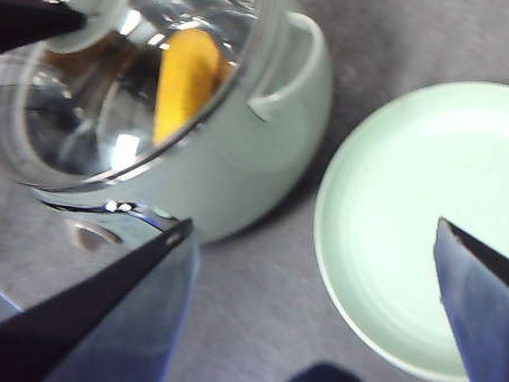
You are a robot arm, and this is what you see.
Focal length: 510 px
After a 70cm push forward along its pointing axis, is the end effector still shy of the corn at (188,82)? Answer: No.
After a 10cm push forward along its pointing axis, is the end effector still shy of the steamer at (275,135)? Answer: Yes.
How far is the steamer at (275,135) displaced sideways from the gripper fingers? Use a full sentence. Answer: With respect to the gripper tips, the lateral displacement of the steamer at (275,135) is 2.8cm to the left.
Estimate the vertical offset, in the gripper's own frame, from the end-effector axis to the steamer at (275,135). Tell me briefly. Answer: You'd move 5.8cm down.
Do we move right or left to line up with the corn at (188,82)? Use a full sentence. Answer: To line up with the corn at (188,82), the gripper must shift left.
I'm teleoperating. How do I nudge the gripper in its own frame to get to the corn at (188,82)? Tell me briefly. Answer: Go 10.1cm to the left, 3.9cm down and 28.1cm forward.
